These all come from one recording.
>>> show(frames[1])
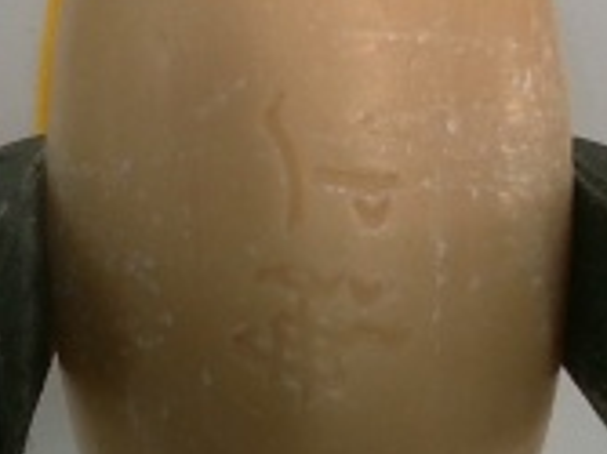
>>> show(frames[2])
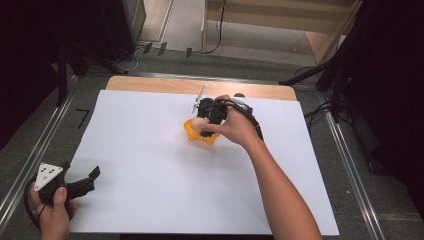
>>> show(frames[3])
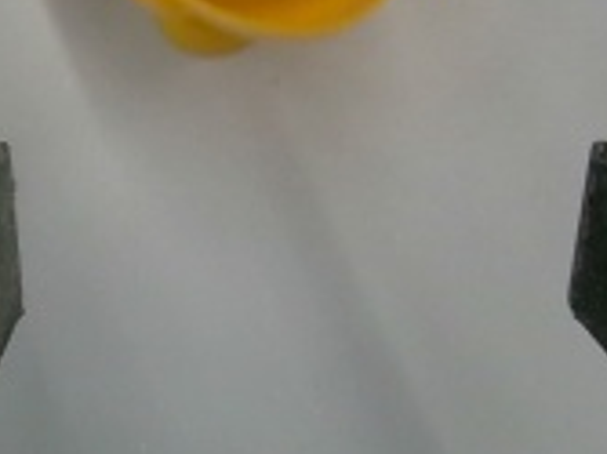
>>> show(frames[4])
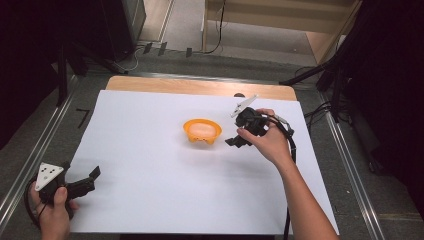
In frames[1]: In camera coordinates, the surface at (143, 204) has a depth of 69 mm.
